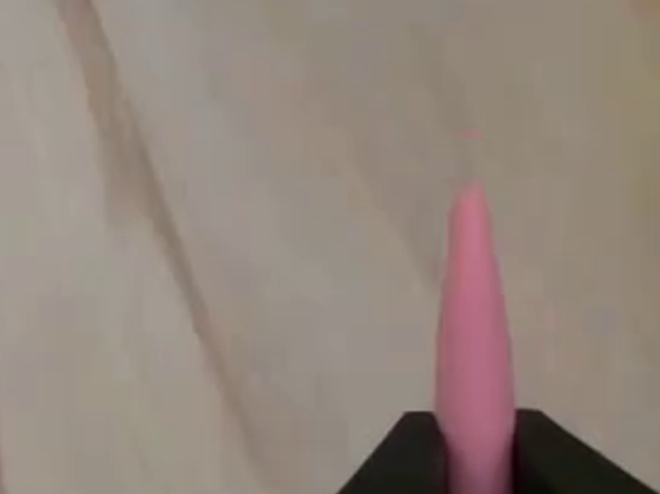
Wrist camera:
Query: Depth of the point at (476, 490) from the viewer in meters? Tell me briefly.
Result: 0.091 meters from the camera.
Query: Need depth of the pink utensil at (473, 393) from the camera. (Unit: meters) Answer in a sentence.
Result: It's 0.099 meters away.
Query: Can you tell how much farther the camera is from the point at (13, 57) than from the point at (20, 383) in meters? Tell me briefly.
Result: 0.065 meters, approximately.
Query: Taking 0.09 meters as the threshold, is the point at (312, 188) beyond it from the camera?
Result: Yes.
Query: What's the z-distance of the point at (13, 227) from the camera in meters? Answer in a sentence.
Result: I'd estimate 0.199 meters.
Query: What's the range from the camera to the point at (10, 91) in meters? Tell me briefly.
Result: Looks like 0.229 meters.
